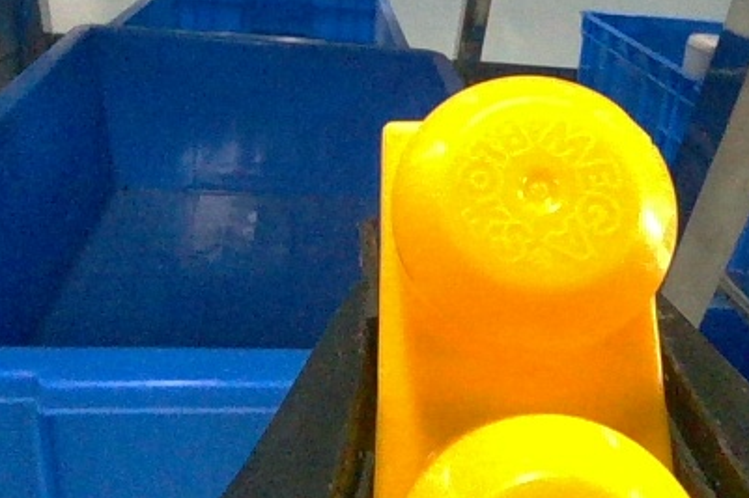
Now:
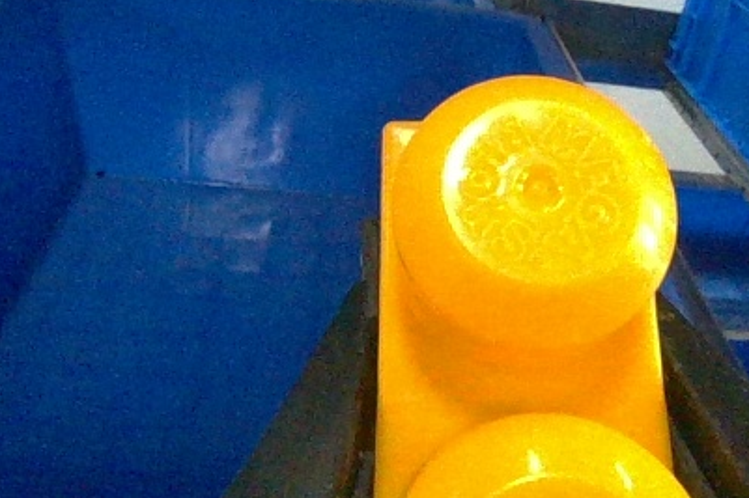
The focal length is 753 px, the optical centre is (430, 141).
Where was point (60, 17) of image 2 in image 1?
[100, 72]
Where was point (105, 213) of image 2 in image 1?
[132, 216]
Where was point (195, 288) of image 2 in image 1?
[204, 257]
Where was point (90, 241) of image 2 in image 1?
[124, 232]
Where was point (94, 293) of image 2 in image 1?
[131, 262]
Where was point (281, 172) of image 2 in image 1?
[263, 183]
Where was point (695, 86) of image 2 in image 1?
hidden
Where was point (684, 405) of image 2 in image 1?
on the gripper
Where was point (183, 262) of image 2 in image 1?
[194, 242]
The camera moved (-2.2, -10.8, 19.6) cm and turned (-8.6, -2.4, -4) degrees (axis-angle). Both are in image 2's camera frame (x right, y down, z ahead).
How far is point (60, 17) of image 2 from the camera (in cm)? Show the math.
Match in image 1: (100, 72)
Lens distortion: small
With the camera's turn undone = (100, 72) rotated by (8.6, 2.4, 4) degrees = (138, -64)
Disparity in y = -64 - 17 = -81 px
Pixels from centre = -64 - 141 = -205 px
Depth = (focal length · move down - pixels from centre · move ahead) / disparity = (753 · (-10.8) - (-205) · 19.6) / (-81) = (-8132.4 - (-4018)) / (-81) = -4114.4 / (-81) = 50.8 cm
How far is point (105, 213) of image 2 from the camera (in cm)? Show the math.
Match in image 1: (132, 216)
Lens distortion: small
With the camera's turn undone = (132, 216) rotated by (8.6, 2.4, 4) degrees = (168, 83)
Disparity in y = 83 - 213 = -130 px
Pixels from centre = 83 - 141 = -58 px
Depth = (focal length · move down - pixels from centre · move ahead) / disparity = (753 · (-10.8) - (-58) · 19.6) / (-130) = (-8132.4 - (-1136.8)) / (-130) = -6995.6 / (-130) = 53.8 cm
